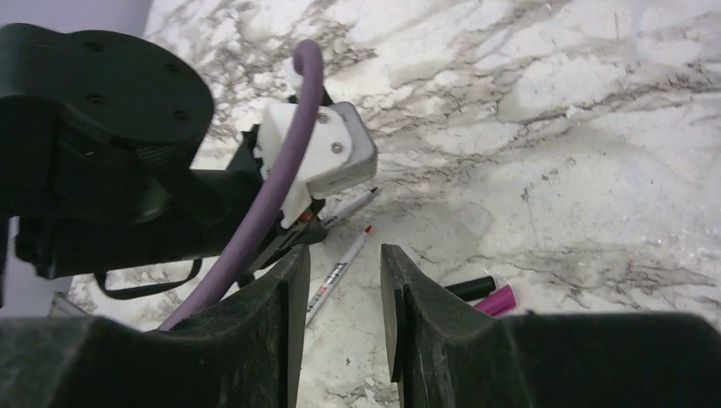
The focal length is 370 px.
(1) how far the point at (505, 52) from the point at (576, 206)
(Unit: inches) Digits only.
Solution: 5.3
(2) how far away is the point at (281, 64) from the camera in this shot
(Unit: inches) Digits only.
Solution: 17.3
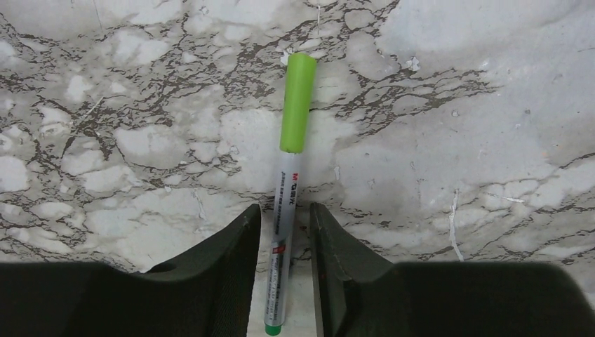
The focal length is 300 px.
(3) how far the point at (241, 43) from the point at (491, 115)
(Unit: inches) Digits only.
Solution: 4.6
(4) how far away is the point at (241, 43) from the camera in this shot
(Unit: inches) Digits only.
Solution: 5.5
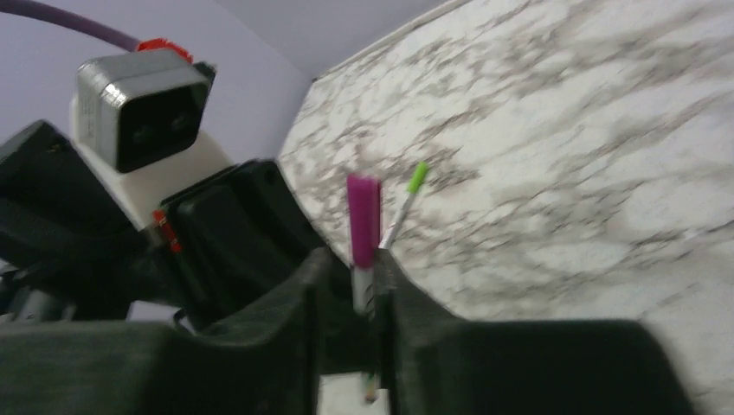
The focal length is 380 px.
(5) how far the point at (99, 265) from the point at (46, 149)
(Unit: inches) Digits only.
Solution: 3.1
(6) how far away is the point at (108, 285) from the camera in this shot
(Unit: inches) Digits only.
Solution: 9.1
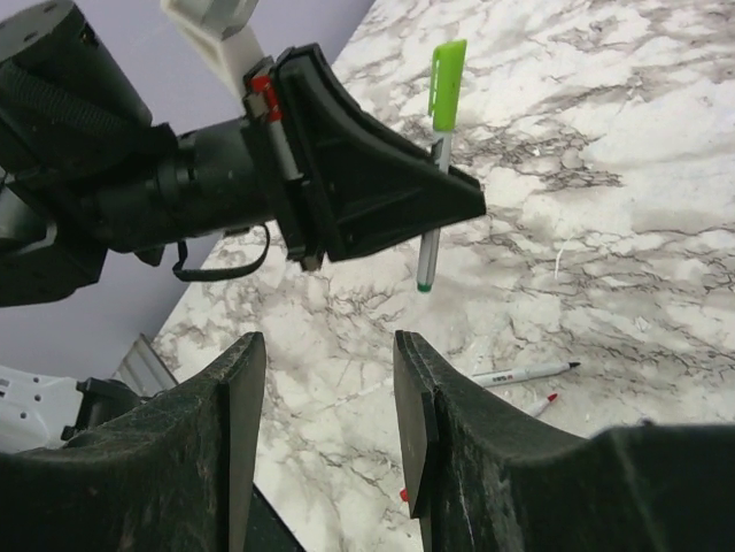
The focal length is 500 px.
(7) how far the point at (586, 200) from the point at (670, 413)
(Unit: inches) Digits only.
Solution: 6.8
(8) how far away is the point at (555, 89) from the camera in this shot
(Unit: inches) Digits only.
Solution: 18.7
